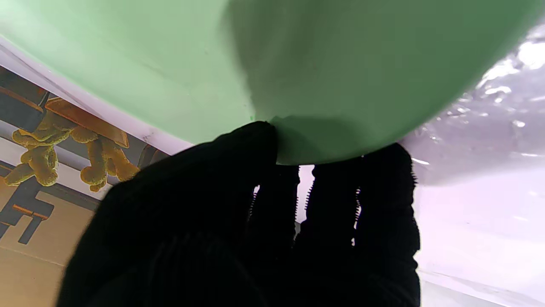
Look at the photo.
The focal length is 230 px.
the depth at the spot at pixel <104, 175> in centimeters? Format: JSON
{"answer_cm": 32}
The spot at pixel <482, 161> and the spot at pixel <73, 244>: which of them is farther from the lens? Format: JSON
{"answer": "spot at pixel <73, 244>"}
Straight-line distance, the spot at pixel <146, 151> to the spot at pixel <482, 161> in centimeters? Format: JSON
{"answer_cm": 36}
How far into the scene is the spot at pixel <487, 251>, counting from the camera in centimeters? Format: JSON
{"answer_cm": 17}
